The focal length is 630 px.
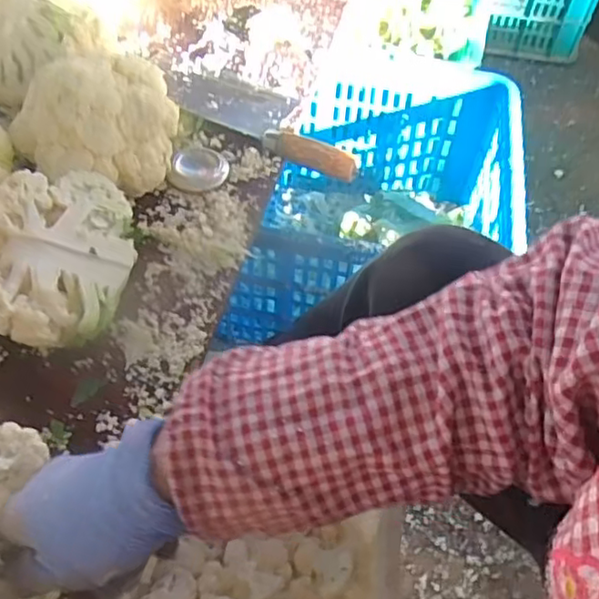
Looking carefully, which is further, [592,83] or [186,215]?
[592,83]

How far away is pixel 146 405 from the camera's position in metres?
0.48

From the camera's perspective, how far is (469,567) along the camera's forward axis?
0.76 meters

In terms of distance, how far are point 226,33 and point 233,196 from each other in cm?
27.2

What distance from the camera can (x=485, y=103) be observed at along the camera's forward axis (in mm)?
881

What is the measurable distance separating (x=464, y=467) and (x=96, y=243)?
1.066ft

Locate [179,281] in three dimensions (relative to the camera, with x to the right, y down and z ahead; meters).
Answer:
(-0.104, -0.015, 0.549)

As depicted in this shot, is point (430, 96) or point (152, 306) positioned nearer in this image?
point (152, 306)

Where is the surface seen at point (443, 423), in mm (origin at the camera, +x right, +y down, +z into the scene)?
(67, 57, 295)

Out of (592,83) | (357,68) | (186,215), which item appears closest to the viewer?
(186,215)

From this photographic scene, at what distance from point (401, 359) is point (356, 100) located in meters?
0.69

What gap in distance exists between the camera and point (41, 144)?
1.744ft

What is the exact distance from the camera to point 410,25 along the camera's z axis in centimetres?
91.3

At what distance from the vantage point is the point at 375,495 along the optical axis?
313mm

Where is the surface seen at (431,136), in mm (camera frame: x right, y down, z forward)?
(199, -246, 957)

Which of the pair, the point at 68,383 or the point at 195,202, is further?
the point at 195,202

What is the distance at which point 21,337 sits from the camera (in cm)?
44.3

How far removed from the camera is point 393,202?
97.7 centimetres

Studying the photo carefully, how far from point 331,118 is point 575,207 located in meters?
0.49

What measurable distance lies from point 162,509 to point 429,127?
30.61 inches

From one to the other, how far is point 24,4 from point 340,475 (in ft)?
1.85

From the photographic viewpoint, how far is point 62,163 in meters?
0.53

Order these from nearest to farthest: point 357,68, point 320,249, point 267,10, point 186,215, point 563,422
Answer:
point 563,422
point 186,215
point 320,249
point 267,10
point 357,68
